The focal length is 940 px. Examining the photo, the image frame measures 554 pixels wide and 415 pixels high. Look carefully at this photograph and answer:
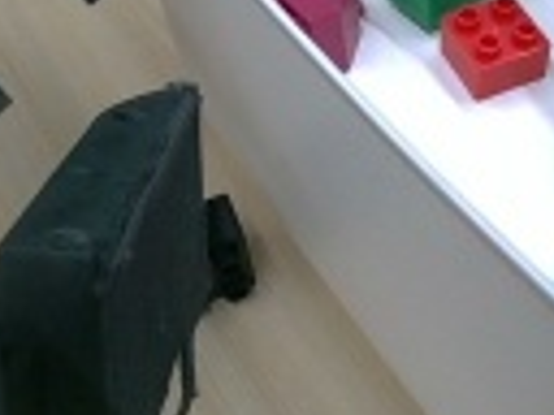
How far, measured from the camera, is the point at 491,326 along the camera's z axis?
187mm

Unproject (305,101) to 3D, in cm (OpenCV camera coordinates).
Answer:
(0.7, -2.5, 21.7)

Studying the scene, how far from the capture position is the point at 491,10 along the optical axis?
1.167ft

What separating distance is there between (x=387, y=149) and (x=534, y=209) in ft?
0.54

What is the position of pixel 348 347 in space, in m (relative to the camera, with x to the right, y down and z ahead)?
(0.024, 0.045, 0.315)

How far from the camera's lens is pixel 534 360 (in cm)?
17.8

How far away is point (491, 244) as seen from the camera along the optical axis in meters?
0.16

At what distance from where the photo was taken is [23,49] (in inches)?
16.10

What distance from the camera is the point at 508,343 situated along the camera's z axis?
185 mm

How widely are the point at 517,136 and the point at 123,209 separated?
291mm

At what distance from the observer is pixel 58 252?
0.233 feet

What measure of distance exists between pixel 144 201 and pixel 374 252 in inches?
6.32

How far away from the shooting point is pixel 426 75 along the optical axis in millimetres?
369

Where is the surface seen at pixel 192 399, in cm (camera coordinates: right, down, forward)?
(-2.5, 5.9, 30.7)

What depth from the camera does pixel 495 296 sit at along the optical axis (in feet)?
0.58
